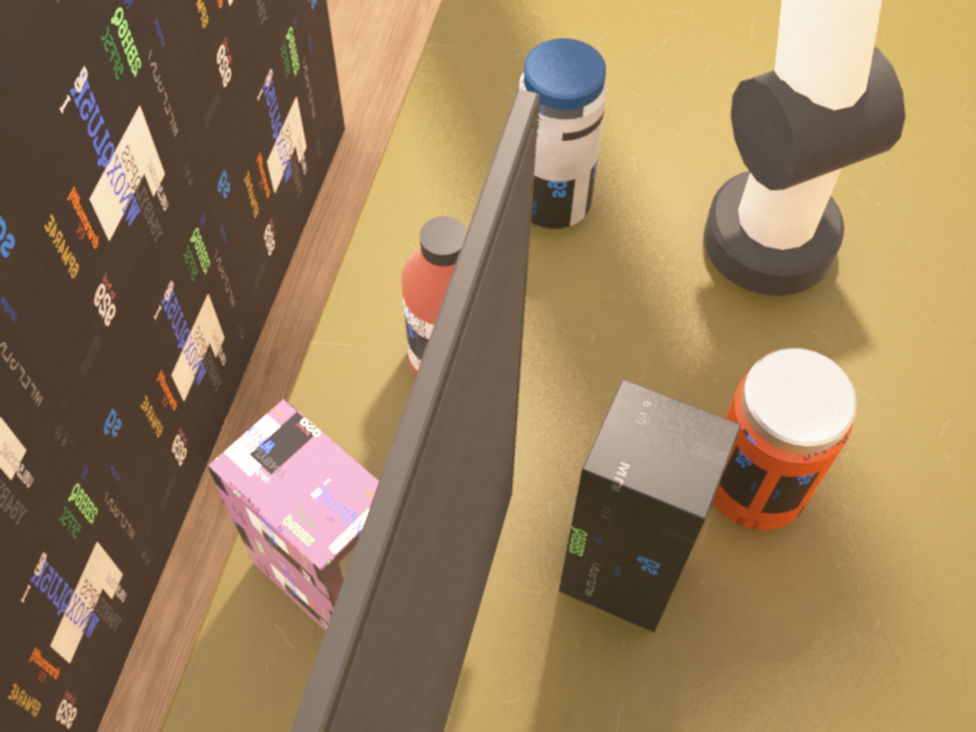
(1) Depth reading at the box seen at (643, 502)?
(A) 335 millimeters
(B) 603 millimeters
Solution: B
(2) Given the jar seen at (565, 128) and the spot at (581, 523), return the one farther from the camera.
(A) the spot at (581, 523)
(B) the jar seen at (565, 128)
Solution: B
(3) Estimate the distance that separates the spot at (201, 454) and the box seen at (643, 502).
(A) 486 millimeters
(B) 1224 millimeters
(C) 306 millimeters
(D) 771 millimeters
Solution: B
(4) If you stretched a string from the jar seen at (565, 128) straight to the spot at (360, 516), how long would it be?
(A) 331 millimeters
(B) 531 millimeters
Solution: A
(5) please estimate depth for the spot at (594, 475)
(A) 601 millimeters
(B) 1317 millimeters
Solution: A
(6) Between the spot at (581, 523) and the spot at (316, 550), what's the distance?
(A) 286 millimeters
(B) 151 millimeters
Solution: B
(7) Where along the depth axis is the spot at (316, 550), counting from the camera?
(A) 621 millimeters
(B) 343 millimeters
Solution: A
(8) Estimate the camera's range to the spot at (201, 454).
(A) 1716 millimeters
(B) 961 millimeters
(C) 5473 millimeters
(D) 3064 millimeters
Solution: A
